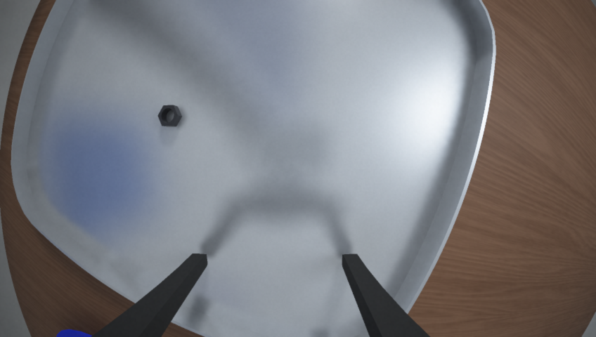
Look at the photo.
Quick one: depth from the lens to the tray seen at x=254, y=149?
10.7 centimetres
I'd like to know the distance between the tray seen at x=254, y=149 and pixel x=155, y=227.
6.6 centimetres
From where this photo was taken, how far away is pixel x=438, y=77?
10.5 centimetres
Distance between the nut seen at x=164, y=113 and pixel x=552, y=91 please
26.2 centimetres
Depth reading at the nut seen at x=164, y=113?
10.2 centimetres
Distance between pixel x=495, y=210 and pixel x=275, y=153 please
13.6 centimetres
